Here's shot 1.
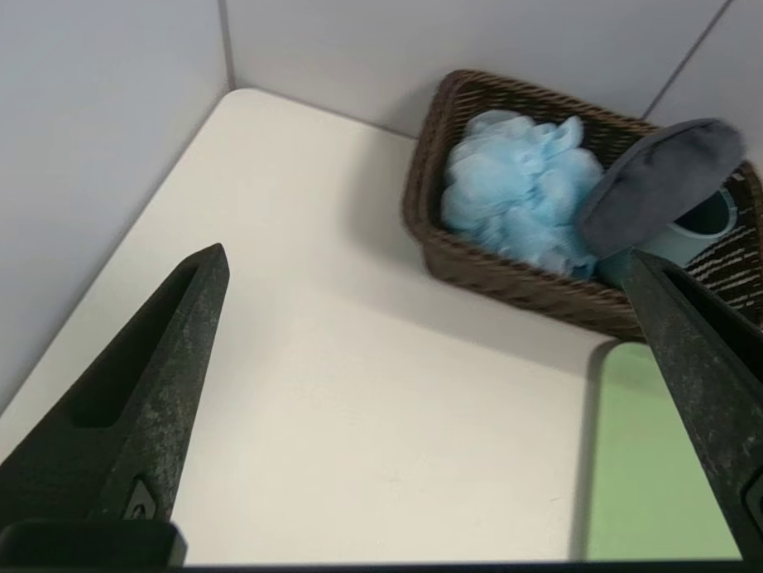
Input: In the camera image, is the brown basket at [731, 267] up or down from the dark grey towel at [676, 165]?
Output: down
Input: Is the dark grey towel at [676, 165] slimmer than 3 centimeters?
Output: no
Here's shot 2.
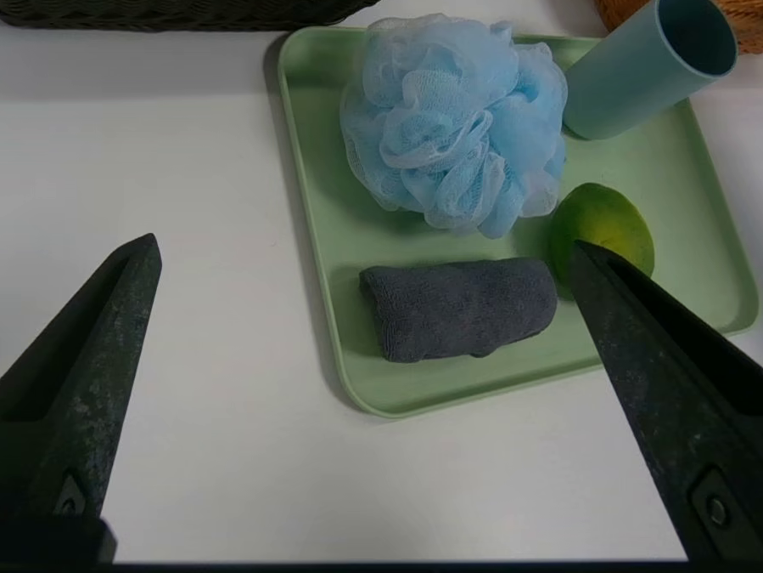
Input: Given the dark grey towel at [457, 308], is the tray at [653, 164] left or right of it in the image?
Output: right
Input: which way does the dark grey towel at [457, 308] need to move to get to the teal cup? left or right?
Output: right
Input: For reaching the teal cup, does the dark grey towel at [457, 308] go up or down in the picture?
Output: up
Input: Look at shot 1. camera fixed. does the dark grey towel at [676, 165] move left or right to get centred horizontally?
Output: left
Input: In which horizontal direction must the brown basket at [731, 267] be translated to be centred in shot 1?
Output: left
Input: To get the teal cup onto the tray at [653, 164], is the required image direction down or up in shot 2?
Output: down
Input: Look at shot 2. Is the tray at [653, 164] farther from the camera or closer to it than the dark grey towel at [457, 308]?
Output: farther
